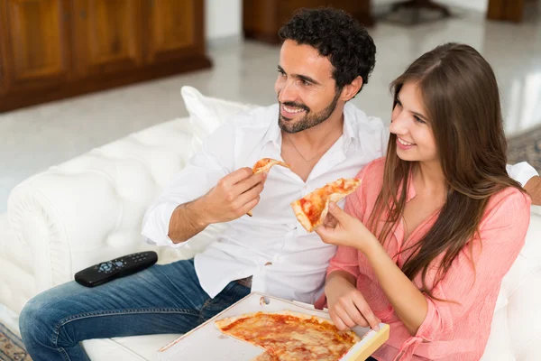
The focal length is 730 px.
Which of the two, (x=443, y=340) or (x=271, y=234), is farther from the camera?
(x=271, y=234)

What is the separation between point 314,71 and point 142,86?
375 cm

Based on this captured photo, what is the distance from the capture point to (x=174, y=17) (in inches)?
225

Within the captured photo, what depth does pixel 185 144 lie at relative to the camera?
8.08ft

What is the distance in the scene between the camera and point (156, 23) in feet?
18.3

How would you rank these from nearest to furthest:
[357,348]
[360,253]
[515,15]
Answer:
[357,348], [360,253], [515,15]

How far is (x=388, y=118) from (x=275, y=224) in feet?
10.2

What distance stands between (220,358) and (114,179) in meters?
0.82

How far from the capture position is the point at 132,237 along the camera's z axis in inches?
89.1

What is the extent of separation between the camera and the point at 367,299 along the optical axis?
189 centimetres

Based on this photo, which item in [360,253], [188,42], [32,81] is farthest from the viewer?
[188,42]

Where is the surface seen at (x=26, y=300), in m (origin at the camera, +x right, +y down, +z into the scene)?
(-0.81, 0.40, 2.43)

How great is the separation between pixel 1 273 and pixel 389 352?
54.8 inches

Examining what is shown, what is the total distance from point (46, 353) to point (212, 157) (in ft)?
2.27

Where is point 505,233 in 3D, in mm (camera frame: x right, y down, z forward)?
(532, 119, 1656)

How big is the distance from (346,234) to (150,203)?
2.85ft

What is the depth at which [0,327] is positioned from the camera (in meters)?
2.63

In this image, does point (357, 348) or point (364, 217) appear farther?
point (364, 217)

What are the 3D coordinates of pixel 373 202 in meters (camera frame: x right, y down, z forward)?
(0.27, 0.06, 1.88)

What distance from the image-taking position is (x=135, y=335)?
6.64 ft

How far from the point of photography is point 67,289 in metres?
2.00

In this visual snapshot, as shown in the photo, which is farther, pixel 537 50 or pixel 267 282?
pixel 537 50

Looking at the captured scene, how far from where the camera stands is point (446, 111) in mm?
1633
